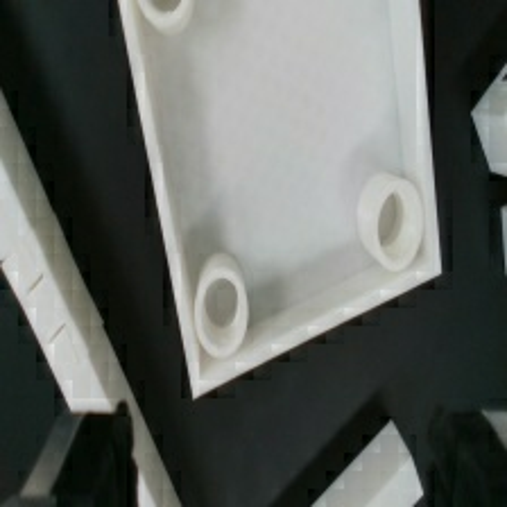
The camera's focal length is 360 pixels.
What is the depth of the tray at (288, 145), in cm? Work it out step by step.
Actual size: about 16.4 cm
Edges: (157, 198), (429, 149)
Apparent size = sqrt((429 - 157)^2 + (198 - 149)^2) = 276 px
Distance from the camera = focal length * actual size / apparent size = 360 * 16.4 / 276 = 21.4 cm
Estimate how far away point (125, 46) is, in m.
0.215
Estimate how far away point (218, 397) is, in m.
0.249
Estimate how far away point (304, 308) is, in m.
0.238
